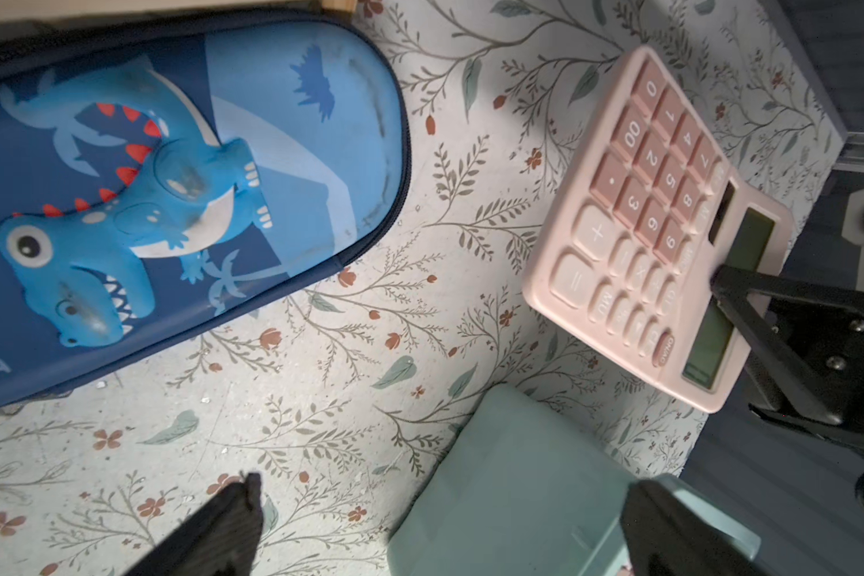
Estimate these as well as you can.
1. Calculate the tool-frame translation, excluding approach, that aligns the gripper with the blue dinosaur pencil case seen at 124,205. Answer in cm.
left by 11.1, then up by 4.8
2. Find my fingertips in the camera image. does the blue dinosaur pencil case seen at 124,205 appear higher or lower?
higher
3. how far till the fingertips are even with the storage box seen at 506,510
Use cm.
9.7
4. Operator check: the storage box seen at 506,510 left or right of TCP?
right
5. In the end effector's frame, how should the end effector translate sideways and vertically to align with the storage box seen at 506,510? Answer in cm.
right by 4.5, then down by 14.6
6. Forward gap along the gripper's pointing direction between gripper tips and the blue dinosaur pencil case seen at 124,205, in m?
0.073
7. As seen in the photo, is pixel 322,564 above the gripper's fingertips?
no
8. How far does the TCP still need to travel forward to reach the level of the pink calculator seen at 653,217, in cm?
9.7
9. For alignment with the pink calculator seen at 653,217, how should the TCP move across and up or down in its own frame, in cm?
right by 9.3, then up by 3.6
